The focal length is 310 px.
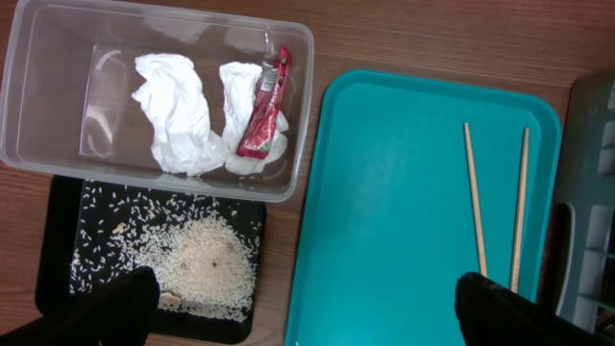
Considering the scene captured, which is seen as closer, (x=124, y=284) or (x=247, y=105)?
(x=124, y=284)

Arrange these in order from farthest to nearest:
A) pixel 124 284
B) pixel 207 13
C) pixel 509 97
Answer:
pixel 509 97
pixel 207 13
pixel 124 284

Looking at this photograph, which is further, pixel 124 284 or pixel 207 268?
pixel 207 268

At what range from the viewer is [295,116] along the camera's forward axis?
1.303ft

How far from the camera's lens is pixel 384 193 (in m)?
0.40

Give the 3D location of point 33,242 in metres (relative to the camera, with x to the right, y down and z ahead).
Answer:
(-0.367, 0.091, 0.412)

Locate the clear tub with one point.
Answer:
[58, 144]

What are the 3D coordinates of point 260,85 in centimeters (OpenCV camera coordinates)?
(-5.8, -10.7, 37.6)

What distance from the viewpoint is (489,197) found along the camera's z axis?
0.40 m

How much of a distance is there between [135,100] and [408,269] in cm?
42.2

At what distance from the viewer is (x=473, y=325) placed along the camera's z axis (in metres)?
0.09

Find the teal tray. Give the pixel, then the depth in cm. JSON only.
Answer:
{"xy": [384, 241], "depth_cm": 40.3}

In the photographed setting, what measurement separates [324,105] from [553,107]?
300 mm

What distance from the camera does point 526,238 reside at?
39.8cm

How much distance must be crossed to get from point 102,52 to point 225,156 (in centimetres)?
22.2

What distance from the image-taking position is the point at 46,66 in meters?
0.35

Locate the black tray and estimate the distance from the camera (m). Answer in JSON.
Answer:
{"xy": [58, 250], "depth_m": 0.392}

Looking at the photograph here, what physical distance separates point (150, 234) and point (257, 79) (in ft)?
0.80

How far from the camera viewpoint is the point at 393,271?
0.40 m

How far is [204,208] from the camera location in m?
0.41

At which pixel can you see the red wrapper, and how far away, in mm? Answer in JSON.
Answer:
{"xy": [261, 111], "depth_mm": 368}
